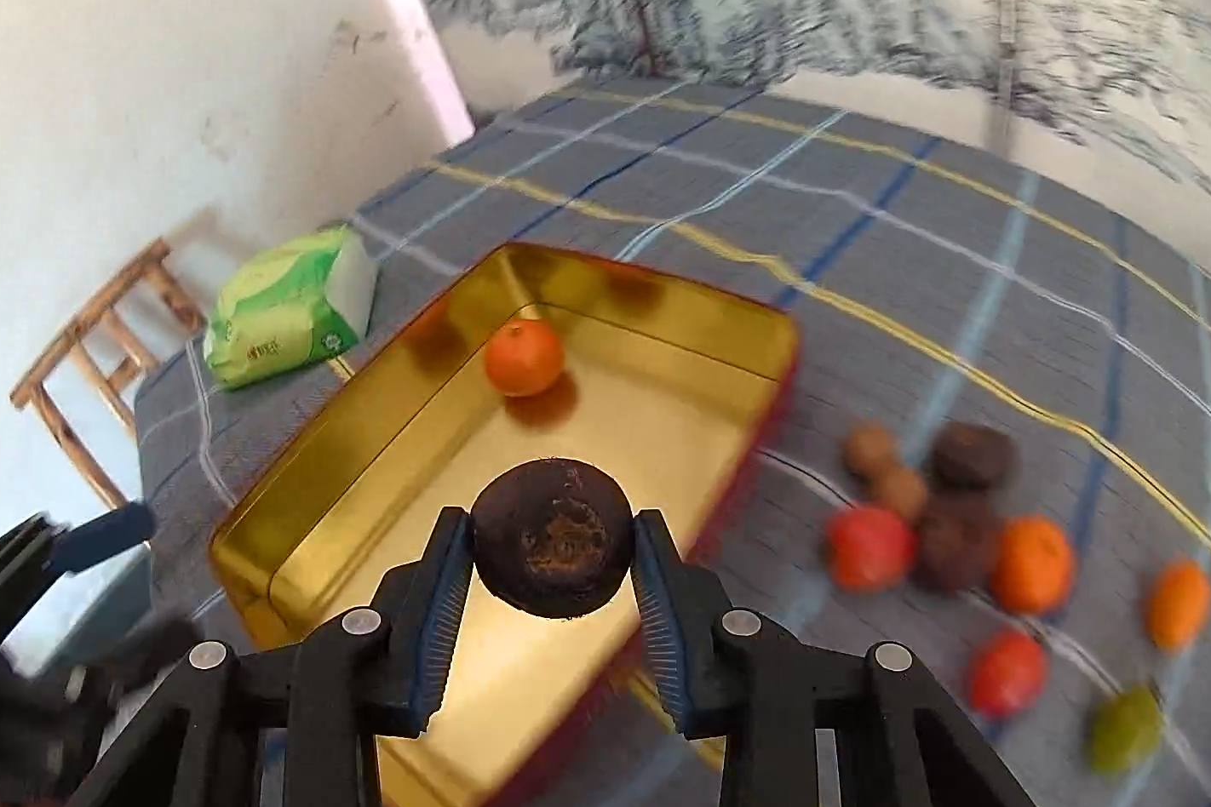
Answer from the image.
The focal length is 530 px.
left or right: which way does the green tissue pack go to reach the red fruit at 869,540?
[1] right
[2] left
1
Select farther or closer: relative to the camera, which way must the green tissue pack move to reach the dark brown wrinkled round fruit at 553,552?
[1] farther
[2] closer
2
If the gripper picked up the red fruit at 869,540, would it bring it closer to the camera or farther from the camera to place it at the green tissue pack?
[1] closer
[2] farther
2
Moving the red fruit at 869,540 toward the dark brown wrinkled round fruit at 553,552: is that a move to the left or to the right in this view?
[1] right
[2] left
2
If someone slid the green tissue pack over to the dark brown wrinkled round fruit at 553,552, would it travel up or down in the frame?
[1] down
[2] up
1
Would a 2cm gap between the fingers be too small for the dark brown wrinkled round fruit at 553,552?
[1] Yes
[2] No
1
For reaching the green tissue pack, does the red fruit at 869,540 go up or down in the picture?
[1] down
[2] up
2
